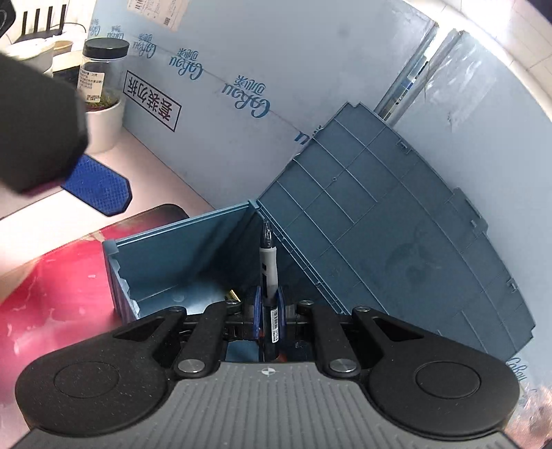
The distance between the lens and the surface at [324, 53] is 15.3 cm.
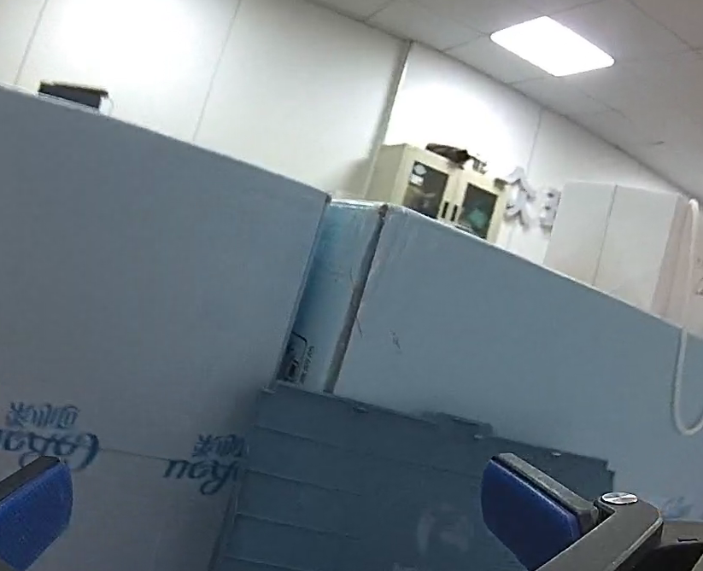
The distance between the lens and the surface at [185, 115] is 364.0 cm.
